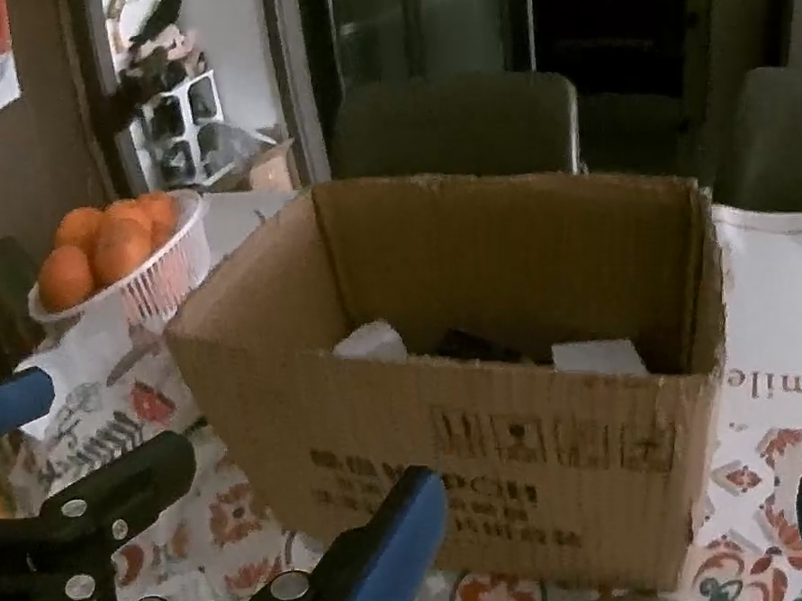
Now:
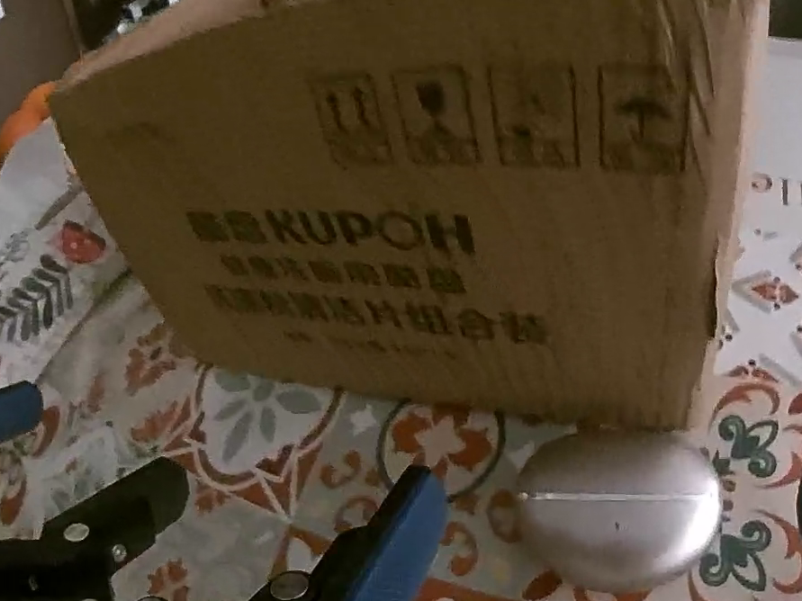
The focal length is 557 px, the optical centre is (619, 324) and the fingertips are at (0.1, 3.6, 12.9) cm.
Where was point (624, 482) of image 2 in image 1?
out of view
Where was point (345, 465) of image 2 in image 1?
out of view
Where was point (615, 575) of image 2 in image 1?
out of view
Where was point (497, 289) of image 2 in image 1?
[550, 519]
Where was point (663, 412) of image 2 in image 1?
[659, 581]
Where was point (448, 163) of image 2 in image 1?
[524, 460]
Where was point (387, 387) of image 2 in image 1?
[455, 562]
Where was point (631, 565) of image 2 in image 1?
out of view
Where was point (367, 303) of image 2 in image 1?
[453, 518]
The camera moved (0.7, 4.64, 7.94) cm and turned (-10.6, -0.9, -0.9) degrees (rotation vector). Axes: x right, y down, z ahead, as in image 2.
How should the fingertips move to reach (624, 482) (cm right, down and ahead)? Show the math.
Same point in image 1: out of view, so can't triangulate
Depth by eye ≈ 16.0 cm
Right of the camera ≈ 0.1 cm
Down from the camera ≈ 4.7 cm
Offset = (right, down, depth) − fingertips = (0.1, 4.7, 16.0) − (0.1, 3.6, 12.9) = (0.0, 1.1, 3.1) cm
If I closed now, would that point be between the fingertips? no
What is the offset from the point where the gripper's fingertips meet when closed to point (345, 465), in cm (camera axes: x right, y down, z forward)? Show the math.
Same point in image 1: out of view, so can't triangulate
Depth by eye ≈ 18.6 cm
Right of the camera ≈ -10.3 cm
Down from the camera ≈ 5.3 cm
Offset = (right, down, depth) − fingertips = (-10.3, 5.3, 18.6) − (0.1, 3.6, 12.9) = (-10.4, 1.7, 5.7) cm
If I closed now, would that point be between the fingertips? no
